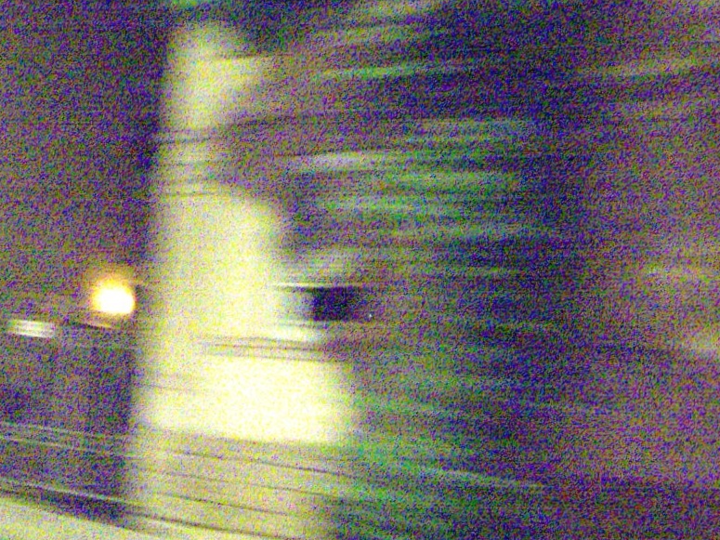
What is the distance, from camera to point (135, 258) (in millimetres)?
14203

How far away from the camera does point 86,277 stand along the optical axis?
43.0 ft

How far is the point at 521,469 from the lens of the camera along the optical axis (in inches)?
156

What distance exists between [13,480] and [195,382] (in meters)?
3.44

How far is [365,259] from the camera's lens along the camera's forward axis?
783 centimetres

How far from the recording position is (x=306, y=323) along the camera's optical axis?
8.98 metres

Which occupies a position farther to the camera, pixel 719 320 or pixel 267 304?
pixel 267 304

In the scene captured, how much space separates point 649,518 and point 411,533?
3.25m

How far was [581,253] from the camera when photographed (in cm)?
384

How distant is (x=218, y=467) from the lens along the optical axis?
785 cm

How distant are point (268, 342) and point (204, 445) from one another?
41.1 inches

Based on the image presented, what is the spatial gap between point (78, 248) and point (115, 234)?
0.91 meters

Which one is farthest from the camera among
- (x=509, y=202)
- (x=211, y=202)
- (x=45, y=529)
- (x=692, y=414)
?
(x=211, y=202)

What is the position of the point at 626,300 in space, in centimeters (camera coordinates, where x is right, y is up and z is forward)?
(180, -23, 692)

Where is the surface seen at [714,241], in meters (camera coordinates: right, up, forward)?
(2.28, 0.15, 6.76)

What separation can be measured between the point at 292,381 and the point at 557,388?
13.5 ft

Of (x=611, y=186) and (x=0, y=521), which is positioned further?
(x=0, y=521)

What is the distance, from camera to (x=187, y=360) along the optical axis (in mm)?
8217

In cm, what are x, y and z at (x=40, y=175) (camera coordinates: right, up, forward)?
(-436, 129, 1224)

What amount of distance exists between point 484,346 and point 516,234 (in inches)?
19.2

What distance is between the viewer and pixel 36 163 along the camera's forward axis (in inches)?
480

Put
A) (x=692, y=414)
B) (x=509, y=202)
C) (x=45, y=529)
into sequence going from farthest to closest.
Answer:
1. (x=45, y=529)
2. (x=692, y=414)
3. (x=509, y=202)

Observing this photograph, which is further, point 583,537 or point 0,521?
point 0,521
